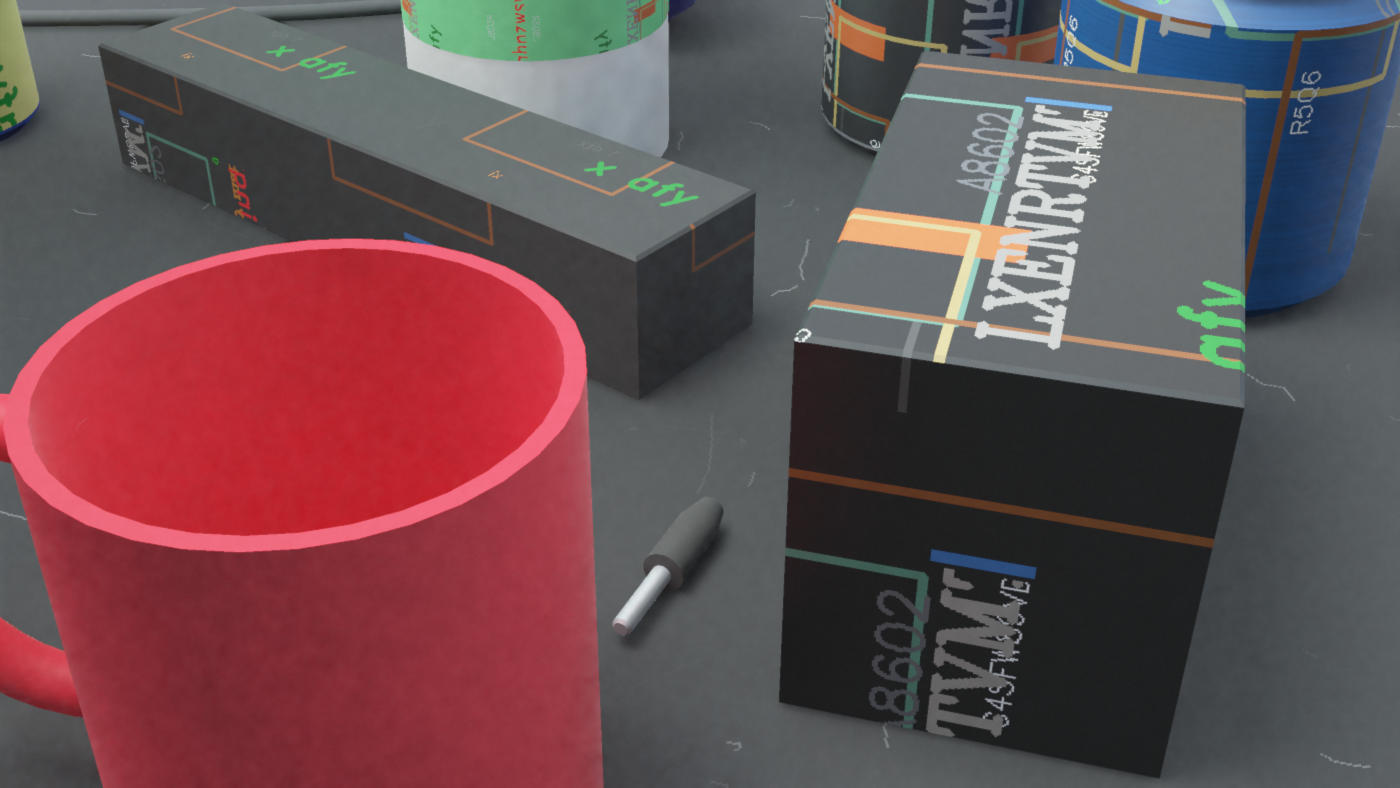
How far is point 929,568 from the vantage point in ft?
0.87

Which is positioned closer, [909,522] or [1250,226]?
[909,522]

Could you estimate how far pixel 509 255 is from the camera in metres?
0.38

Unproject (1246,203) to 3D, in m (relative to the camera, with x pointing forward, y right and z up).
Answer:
(0.380, 0.128, 0.044)

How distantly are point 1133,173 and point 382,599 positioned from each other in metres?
0.17

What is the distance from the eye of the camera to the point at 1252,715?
0.950 ft

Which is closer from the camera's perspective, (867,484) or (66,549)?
(66,549)

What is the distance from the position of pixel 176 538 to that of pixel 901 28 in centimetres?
30.8

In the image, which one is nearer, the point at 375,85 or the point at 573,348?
the point at 573,348

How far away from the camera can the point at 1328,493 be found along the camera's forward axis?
1.129 feet

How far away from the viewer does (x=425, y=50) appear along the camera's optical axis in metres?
0.45

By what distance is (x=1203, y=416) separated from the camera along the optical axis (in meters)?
0.24

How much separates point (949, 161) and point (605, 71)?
16.9 centimetres

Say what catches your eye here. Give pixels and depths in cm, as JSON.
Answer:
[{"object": "plug", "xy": [672, 559], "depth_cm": 31.2}]

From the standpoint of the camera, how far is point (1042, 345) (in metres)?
0.25

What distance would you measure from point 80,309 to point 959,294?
24.5 cm

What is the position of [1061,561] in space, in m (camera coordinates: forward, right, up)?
(0.257, 0.057, -0.026)

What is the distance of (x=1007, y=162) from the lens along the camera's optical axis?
0.30 metres
